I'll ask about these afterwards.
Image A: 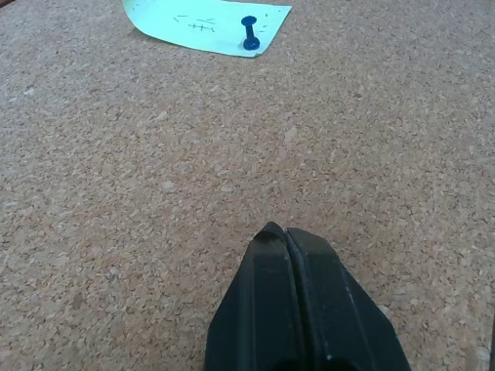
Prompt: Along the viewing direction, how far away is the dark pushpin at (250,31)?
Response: 6.8 inches

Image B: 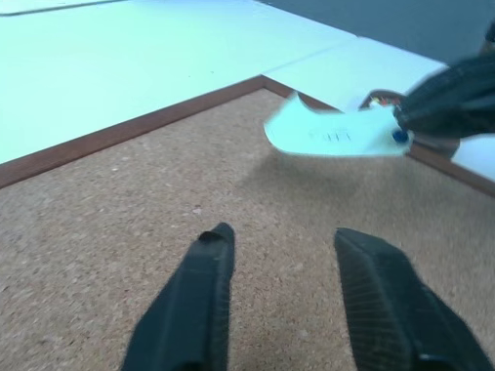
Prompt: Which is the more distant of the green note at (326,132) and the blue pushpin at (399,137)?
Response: The green note

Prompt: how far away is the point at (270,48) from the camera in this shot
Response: 18.5 inches

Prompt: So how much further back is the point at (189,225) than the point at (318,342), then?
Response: 1.7 inches

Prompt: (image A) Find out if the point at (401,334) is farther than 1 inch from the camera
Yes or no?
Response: Yes

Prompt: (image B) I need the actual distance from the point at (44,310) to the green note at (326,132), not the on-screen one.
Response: 6.0 inches

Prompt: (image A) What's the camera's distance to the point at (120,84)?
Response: 6.4 inches

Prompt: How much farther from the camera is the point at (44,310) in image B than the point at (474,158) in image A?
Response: 0.8 inches

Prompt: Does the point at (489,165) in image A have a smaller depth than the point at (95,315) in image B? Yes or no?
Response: Yes

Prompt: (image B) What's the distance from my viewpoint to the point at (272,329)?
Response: 6.0 inches

